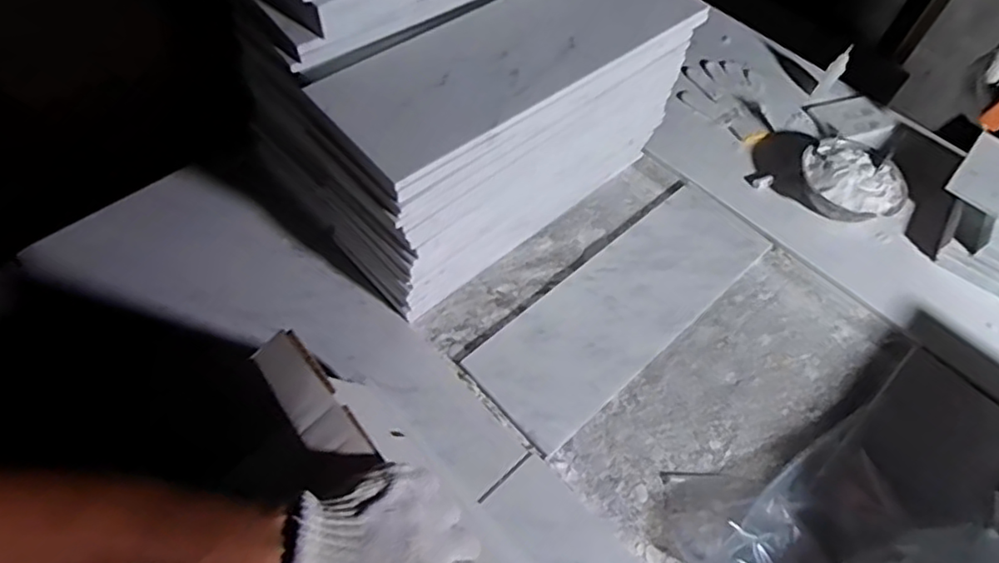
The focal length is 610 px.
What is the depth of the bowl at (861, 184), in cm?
92.1
